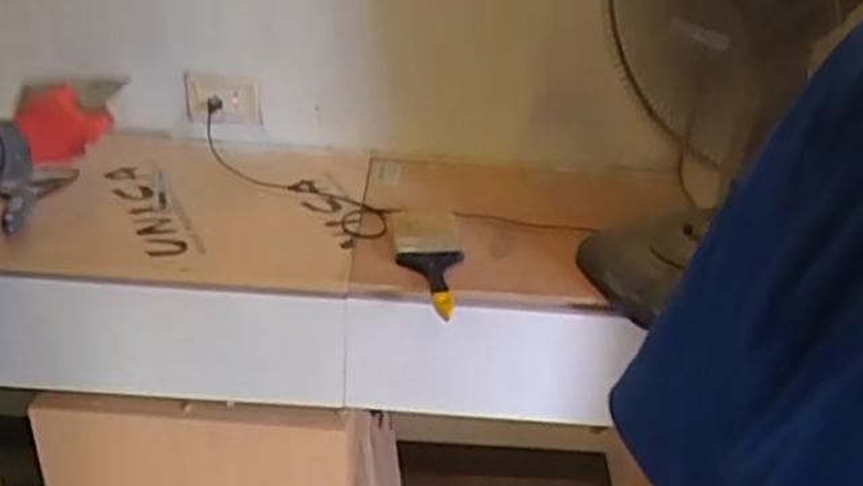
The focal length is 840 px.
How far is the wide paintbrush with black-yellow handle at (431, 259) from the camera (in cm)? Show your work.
Opposite edges: (432, 210), (443, 320)
Actual span ~ 16.2 cm
Span in pixels = sqrt((443 - 432)**2 + (320 - 210)**2) = 111 px
Distance from the camera = focal length * actual span / span in pixels = 840 * 16.2 / 111 = 122.6 cm
